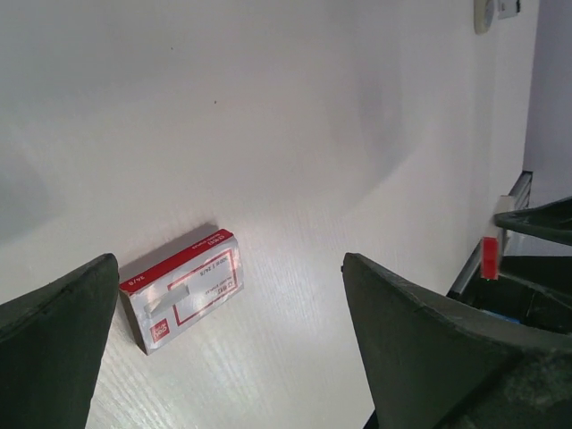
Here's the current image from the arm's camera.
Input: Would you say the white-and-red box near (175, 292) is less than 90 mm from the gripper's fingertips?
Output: Yes.
